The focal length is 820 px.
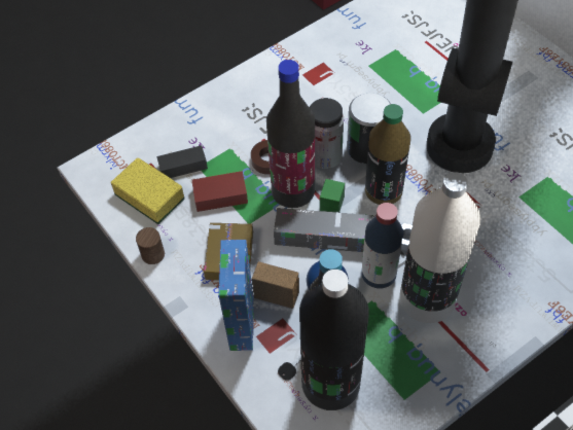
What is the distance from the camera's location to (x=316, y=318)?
1003 millimetres

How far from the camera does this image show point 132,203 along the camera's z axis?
1.404m

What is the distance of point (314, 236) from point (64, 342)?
1.007m

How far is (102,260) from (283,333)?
105.8cm

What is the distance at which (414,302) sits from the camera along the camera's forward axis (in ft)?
4.083

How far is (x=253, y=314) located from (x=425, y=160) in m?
0.423

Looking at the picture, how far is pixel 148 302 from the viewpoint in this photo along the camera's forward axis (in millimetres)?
2129

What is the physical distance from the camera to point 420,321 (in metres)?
1.278

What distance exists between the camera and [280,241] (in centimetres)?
135.4

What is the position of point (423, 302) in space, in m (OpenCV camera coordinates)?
(0.205, 0.132, 1.229)

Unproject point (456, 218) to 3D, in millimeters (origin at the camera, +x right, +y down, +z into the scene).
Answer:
(220, 5, 1068)

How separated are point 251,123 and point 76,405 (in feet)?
2.958

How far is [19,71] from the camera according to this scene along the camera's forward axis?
8.586 ft

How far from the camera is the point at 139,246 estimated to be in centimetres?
131.2

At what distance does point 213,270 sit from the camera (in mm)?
1312

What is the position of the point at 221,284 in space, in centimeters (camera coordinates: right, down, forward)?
(-8.9, 9.6, 112.1)
